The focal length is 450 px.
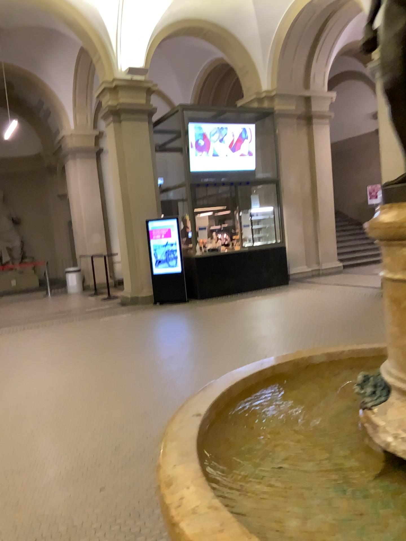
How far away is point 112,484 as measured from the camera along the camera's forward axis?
2678 mm

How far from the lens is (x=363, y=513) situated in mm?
1239

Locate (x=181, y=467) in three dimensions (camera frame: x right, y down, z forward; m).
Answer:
(-0.06, 0.57, 1.26)

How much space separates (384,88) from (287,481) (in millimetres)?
1220

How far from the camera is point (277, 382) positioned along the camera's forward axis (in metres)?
2.14

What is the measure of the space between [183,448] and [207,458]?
0.16 m

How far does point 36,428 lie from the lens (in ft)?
11.7

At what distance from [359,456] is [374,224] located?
2.53 feet

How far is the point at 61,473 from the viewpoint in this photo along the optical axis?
285cm

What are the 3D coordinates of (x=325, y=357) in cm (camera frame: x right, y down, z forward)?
(65, 49, 235)

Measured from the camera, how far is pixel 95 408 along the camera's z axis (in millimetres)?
3885

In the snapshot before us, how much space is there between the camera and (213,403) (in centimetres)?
180

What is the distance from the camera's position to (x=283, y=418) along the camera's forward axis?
71.1 inches

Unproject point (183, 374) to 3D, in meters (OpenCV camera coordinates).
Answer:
(-0.18, 1.11, 4.55)

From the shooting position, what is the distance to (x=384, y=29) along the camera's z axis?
127 centimetres
